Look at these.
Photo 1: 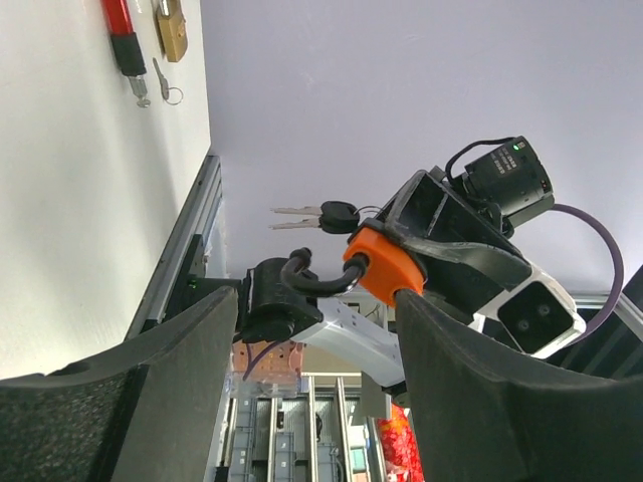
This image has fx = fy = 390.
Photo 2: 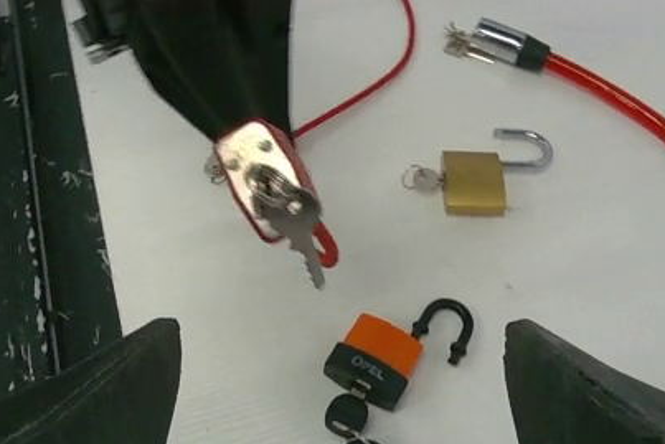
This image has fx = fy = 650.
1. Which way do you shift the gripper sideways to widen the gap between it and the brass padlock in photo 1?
Right
